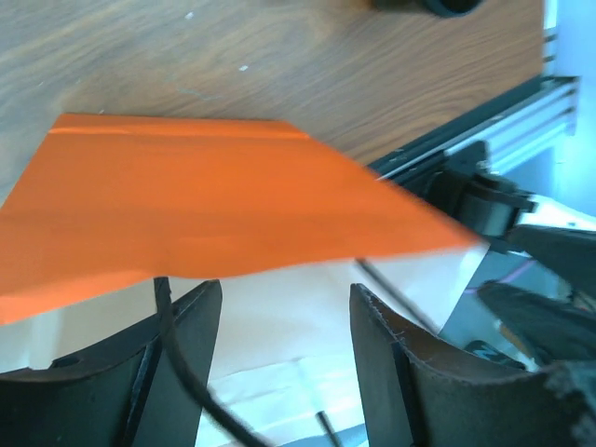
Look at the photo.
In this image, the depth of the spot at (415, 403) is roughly 6.4 centimeters.
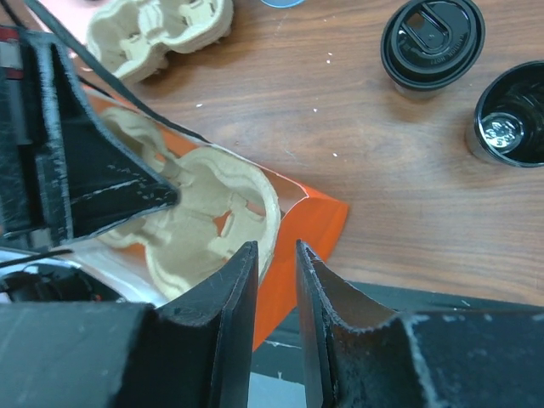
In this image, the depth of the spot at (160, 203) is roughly 22.5 centimeters.
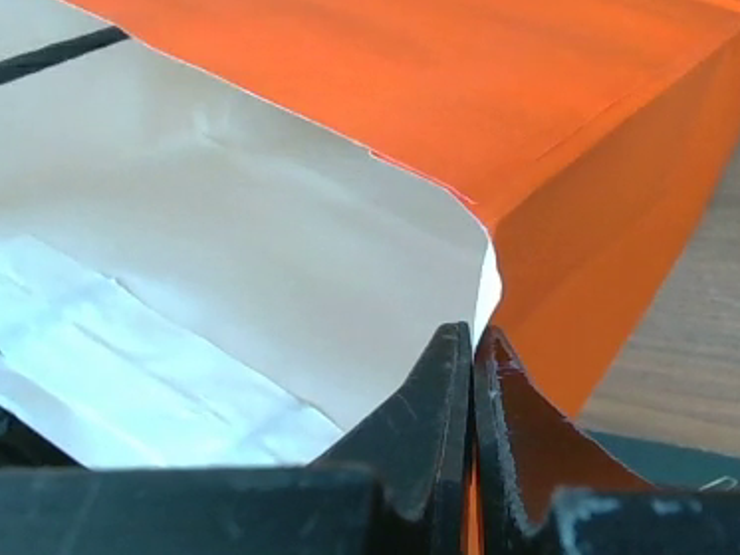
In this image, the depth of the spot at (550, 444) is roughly 8.8 centimeters.
